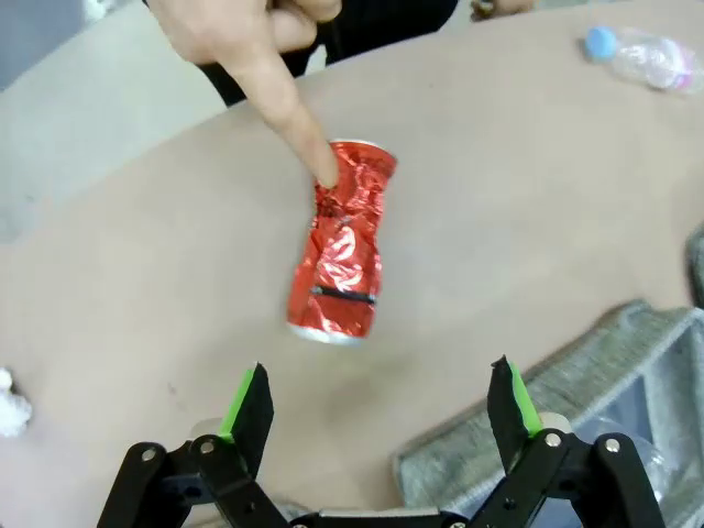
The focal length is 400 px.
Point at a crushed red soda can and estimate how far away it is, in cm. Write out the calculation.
Position in the image: (342, 255)
Endpoints: (324, 342), (365, 142)
Size in the image = √((365 - 324)² + (342 - 142)²) = 204 px
Physical size ≈ 12.1 cm
Depth = focal length · physical size / size in the image = 400 · 12.1 / 204 = 23.7 cm
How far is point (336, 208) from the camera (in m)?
0.240
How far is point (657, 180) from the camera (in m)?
0.311
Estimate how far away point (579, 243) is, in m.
0.299
